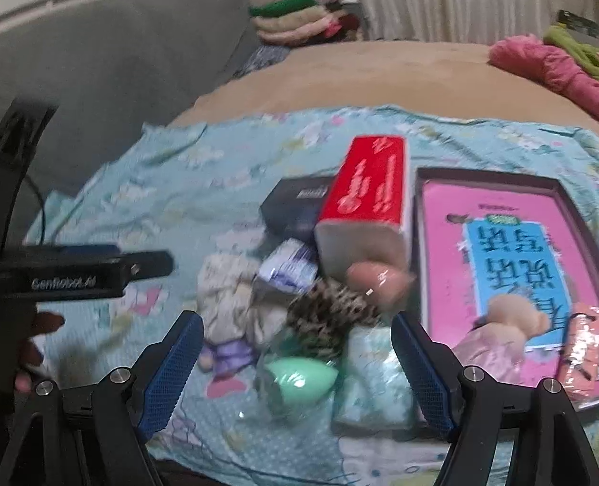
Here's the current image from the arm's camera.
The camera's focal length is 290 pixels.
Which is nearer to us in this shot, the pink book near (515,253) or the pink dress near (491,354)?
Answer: pink dress
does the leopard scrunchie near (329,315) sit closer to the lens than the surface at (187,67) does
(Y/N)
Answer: Y
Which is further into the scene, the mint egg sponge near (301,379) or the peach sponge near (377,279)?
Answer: peach sponge
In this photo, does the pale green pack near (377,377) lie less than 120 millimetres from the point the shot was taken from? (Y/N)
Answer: N
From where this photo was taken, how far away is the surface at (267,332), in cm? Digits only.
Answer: 22.2
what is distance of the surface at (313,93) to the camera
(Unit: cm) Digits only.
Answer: 75.6
